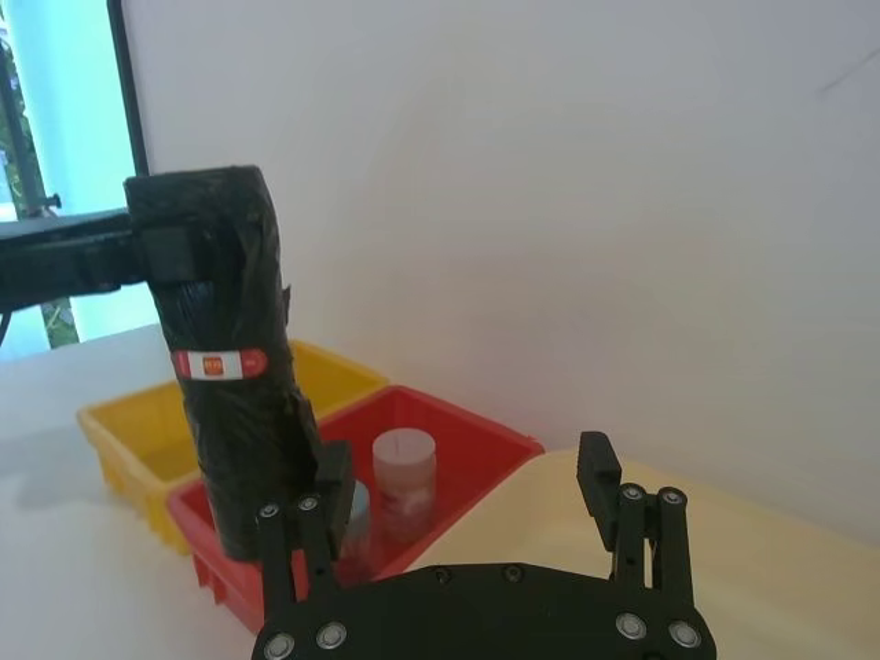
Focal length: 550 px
1. Would the white-lidded jar @ (404, 453) make it through a 31 millimetres-wide passage?
No
2. Along whichever side is longest, how long is the white-lidded jar @ (404, 453)? Reply in plain English.
89 millimetres, roughly.
3. The white-lidded jar @ (404, 453) is how far from the camera? Reply in plain English.
I'd say 420 millimetres.
